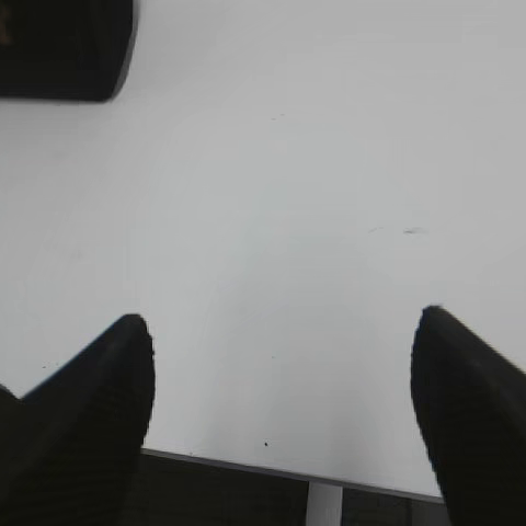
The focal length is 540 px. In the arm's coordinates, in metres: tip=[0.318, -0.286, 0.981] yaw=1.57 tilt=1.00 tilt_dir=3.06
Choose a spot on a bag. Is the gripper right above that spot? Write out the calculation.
Bag: at (37, 49)
Spot straight below the gripper: (238, 494)
Gap right in the image ≈ -0.155 m
Gap up in the image ≈ 0.291 m
Image right, in the arm's axes = (cos(yaw), sin(yaw)) = (cos(1.57), sin(1.57)) = (0.001, 1.000)
Image up, in the arm's axes = (-sin(yaw), cos(yaw)) = (-1.000, 0.001)
Move = gap right × image right + gap up × image up = -0.155 × (0.001, 1.000) + 0.291 × (-1.000, 0.001) = (-0.291, -0.155) m
Target = tip + move = (0.318, -0.286) + (-0.291, -0.155) = (0.027, -0.441) m
Distance to move = √((-0.291)² + (-0.155)²) = 0.330 m
Lined up (within 0.02 m)? 0.330 ≥ 0.02, so no
